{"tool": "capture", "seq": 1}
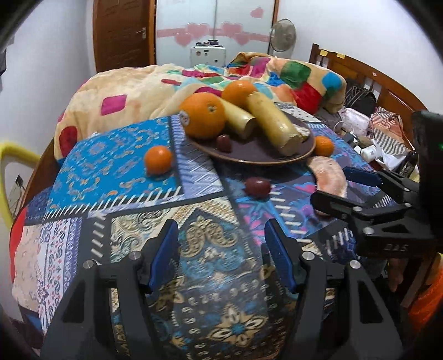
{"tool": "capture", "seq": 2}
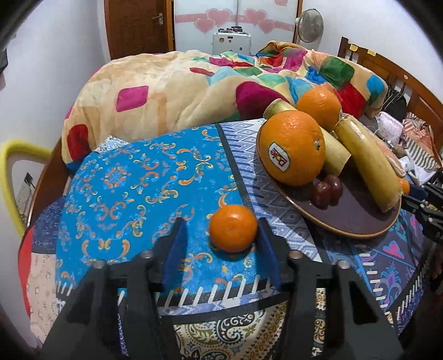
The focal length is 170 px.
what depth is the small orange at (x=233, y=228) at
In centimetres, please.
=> 10.4 cm.
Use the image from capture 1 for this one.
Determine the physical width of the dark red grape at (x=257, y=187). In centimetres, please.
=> 2.6 cm.
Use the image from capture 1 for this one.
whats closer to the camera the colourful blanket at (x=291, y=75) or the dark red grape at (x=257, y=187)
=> The dark red grape.
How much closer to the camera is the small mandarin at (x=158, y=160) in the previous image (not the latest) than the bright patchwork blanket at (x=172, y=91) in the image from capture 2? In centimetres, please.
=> 19.5 cm.
